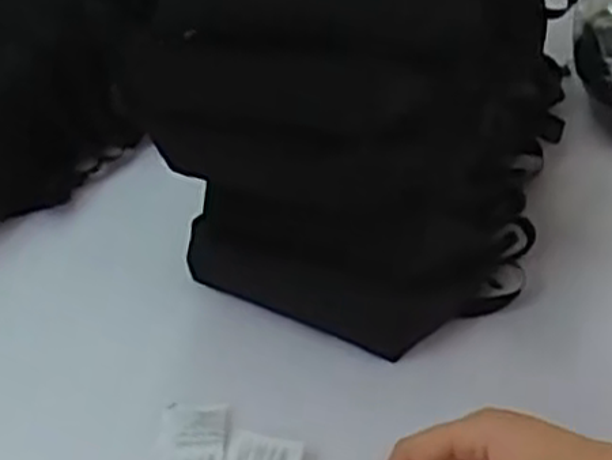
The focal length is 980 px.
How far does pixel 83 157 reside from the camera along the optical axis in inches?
28.67

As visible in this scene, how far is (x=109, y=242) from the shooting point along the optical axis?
2.234 ft

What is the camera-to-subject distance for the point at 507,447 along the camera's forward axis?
452 millimetres

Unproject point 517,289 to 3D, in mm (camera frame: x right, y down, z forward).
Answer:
(134, 38, 627)

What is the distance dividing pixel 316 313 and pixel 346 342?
1.02 inches

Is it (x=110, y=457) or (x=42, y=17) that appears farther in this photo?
(x=42, y=17)

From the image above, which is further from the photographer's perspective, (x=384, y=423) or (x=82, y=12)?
(x=82, y=12)

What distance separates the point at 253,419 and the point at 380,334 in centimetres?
9.5

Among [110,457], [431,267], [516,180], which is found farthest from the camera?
[516,180]

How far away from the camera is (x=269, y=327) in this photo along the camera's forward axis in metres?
0.618

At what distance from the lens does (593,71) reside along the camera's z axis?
73.0 cm

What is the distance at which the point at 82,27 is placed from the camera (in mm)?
726

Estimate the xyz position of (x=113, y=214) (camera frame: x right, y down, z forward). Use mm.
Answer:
(-138, -11, 696)

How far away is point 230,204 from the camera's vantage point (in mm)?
638

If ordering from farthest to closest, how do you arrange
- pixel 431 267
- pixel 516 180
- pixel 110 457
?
pixel 516 180, pixel 431 267, pixel 110 457

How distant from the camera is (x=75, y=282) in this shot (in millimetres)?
658

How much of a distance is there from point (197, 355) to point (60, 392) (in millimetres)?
88

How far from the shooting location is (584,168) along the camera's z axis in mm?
727

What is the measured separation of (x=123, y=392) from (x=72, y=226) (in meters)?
0.150

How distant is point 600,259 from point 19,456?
40.5 centimetres

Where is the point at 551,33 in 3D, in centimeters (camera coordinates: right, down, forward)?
(18.5, -14.8, 76.4)

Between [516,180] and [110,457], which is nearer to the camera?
[110,457]

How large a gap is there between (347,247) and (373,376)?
0.081 m
